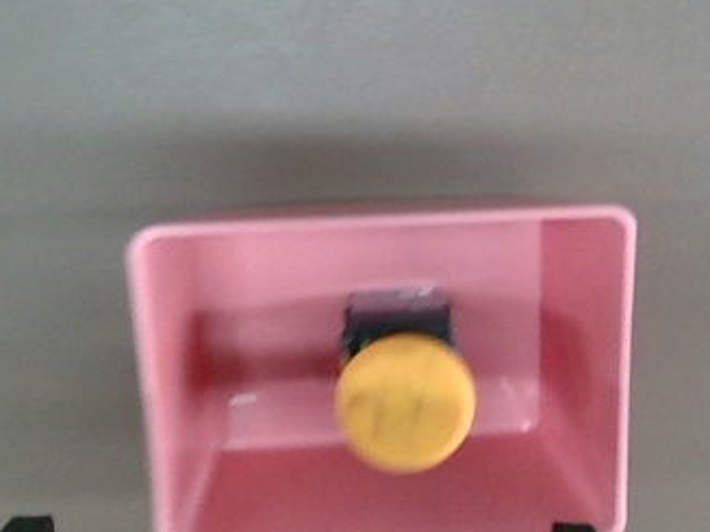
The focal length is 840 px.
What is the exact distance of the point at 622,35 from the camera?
0.30 meters

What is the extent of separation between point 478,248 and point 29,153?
0.537 feet

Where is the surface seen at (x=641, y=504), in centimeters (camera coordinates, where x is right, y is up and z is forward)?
(11.6, -9.6, 34.0)

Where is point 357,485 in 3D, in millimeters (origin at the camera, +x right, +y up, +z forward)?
(1, -77, 298)

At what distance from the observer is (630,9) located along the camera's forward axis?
0.30 meters

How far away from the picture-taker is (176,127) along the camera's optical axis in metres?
0.29

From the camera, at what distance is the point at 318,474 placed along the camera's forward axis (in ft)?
1.00

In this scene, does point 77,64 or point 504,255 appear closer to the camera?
point 77,64

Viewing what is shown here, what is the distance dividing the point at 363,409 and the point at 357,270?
82mm

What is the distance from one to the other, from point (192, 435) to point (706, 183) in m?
0.21

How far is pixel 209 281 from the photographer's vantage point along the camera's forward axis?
306mm

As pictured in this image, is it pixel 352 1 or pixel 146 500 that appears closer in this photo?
pixel 352 1

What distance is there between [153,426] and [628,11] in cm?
21.4

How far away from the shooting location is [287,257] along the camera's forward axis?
0.31 metres

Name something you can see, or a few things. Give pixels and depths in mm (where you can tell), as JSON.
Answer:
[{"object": "yellow button", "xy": [404, 402], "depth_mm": 235}, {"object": "pink bin", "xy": [383, 226]}]

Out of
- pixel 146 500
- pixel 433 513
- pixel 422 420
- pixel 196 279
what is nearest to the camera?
pixel 422 420

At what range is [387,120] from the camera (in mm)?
299

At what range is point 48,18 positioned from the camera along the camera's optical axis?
28.3 cm
